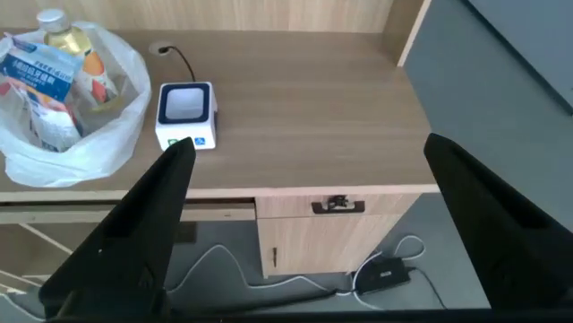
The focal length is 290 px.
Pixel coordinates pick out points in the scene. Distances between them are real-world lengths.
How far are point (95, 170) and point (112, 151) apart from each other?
38 mm

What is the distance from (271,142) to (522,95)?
2118mm

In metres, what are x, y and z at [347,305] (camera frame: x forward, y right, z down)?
(1.058, 0.229, 0.536)

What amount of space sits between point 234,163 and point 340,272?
781 millimetres

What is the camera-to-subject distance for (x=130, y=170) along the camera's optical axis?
503 millimetres

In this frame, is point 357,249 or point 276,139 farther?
point 357,249

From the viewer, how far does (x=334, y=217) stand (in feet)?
2.108

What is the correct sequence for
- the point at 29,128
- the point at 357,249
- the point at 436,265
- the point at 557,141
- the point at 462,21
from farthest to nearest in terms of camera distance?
the point at 462,21 → the point at 557,141 → the point at 436,265 → the point at 357,249 → the point at 29,128

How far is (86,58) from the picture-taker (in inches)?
19.88

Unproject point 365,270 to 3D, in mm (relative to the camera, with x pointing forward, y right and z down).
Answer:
(1133, 314, 438)

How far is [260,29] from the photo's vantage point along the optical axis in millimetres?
766

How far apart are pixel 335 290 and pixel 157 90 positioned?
0.891m

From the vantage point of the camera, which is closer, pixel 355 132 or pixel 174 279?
pixel 355 132

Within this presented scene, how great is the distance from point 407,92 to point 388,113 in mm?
93

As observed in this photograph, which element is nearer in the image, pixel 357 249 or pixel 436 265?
pixel 357 249

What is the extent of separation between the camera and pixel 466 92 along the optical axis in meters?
1.899

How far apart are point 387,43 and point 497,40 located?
2058mm

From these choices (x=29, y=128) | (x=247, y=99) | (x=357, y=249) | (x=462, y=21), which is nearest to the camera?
(x=29, y=128)

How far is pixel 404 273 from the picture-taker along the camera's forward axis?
1.131 meters

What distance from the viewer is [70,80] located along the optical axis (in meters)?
0.418

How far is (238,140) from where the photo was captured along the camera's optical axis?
55.6 centimetres

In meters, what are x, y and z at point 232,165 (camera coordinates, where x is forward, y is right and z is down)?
(0.523, -0.093, 0.014)

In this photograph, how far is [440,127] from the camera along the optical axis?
5.638ft
